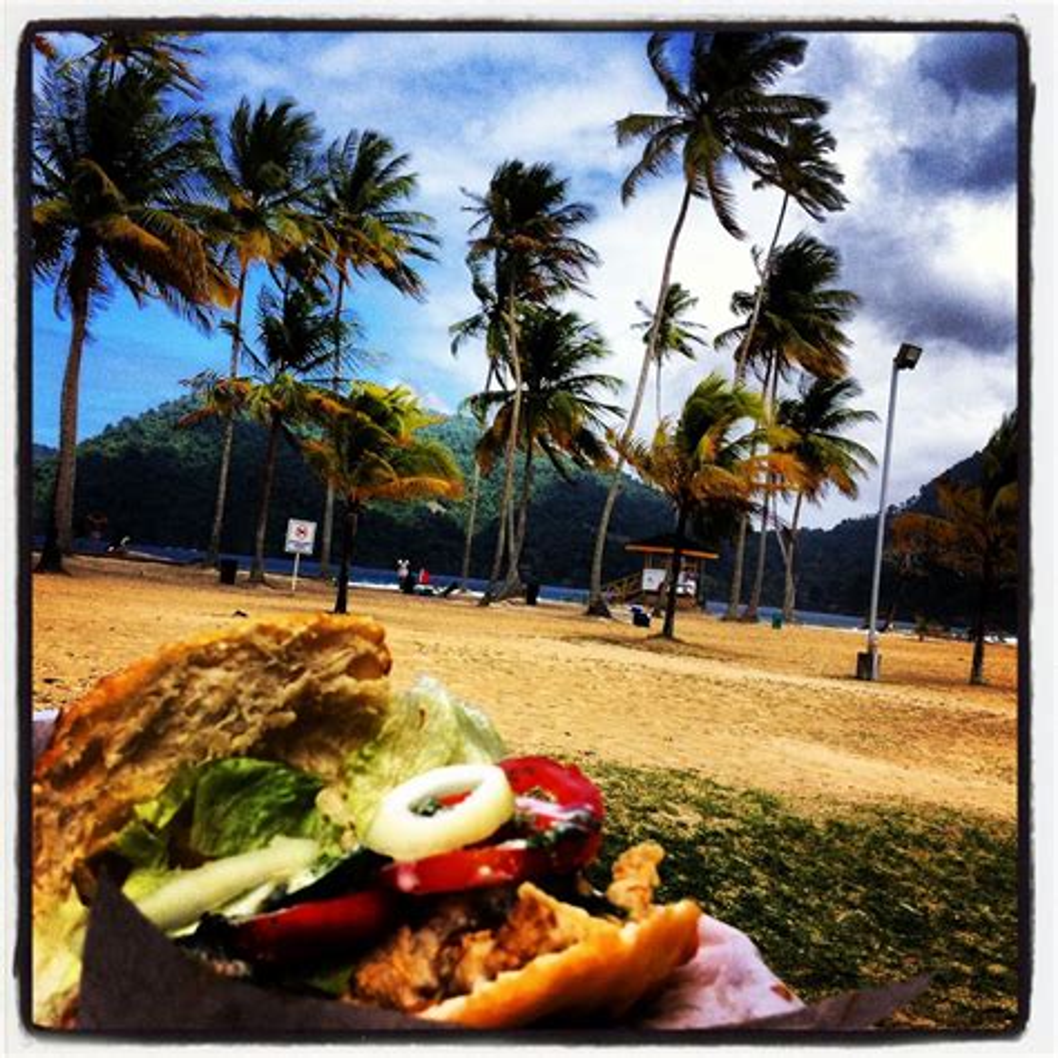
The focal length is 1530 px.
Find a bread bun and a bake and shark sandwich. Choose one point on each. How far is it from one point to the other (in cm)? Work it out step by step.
Bread bun: pixel (179, 726), depth ≈ 32.8 cm
Bake and shark sandwich: pixel (340, 838), depth ≈ 33.6 cm
Difference across the image ≈ 4.2 cm
Depth difference = 33.6 − 32.8 = 0.8 cm
Distance = √(difference across the image² + depth difference²) = √(4.2² + 0.8²) = 4.3 cm
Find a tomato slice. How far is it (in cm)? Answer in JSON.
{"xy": [518, 853], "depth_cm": 30.6}
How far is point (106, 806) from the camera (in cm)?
32.9
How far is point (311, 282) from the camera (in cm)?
50.1
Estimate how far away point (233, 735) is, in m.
0.332
